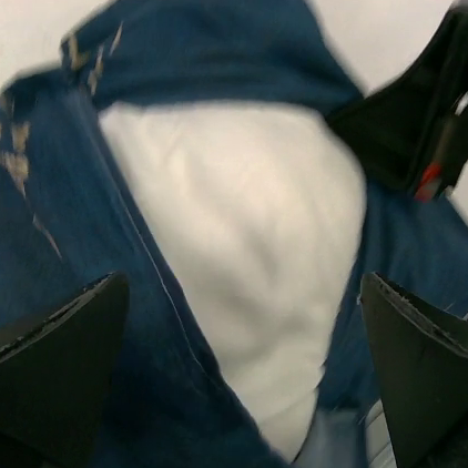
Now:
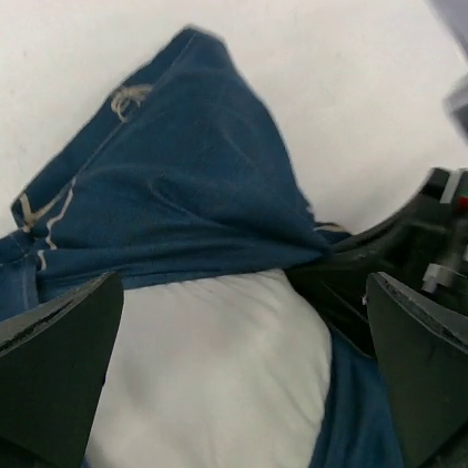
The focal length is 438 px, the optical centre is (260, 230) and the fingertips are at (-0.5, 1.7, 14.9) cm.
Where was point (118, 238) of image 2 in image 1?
[170, 61]
